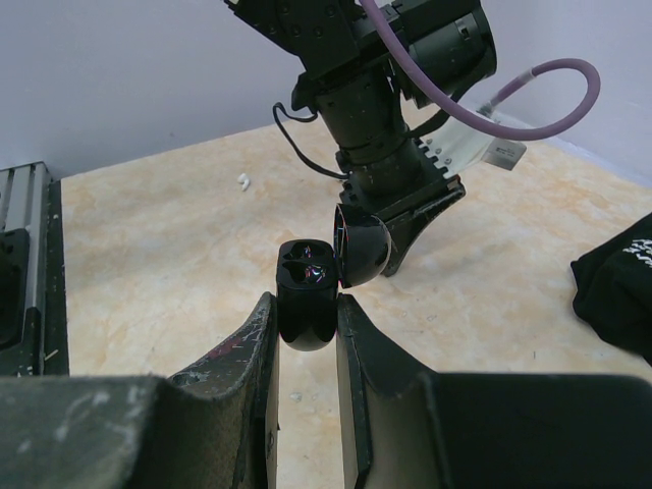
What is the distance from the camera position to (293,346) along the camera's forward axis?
135 mm

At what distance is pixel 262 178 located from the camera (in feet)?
1.914

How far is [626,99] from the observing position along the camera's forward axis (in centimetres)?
53.3

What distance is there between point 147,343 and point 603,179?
0.606m

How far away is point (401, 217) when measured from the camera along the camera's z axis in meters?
0.340

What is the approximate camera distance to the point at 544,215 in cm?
48.9

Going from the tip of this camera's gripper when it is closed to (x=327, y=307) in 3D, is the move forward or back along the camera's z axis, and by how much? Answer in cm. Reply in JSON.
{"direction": "back", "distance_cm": 2.2}

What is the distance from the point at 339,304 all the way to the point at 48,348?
369 millimetres

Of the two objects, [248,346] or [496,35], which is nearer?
[248,346]

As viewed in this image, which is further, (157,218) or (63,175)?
(63,175)

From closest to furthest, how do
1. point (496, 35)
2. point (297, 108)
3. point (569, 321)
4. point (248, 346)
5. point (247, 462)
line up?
1. point (247, 462)
2. point (248, 346)
3. point (297, 108)
4. point (569, 321)
5. point (496, 35)

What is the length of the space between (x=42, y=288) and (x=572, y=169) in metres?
0.699

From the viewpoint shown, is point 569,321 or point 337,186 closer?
point 569,321

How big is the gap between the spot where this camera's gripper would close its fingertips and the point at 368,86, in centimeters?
18.2

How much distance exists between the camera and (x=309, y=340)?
131 millimetres

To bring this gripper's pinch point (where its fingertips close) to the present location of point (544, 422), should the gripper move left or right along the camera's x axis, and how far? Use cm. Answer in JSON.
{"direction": "right", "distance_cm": 2.1}

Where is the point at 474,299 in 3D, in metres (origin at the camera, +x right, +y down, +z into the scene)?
(0.146, 0.050, 0.391)

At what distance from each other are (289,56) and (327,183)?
0.323 m

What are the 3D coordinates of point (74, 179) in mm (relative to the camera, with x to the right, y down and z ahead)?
(-386, -105, 608)

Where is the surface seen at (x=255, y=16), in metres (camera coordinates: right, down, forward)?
(-0.042, -0.138, 0.237)

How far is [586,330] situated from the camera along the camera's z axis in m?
0.356

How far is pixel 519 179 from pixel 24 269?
62.9 cm

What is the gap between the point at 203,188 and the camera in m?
0.570

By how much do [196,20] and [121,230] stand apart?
0.377 m

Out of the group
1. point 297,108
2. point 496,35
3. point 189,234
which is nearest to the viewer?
point 297,108

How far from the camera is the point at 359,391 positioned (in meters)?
0.076

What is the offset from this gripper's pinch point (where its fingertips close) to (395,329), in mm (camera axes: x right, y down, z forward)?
(68, 55, 218)
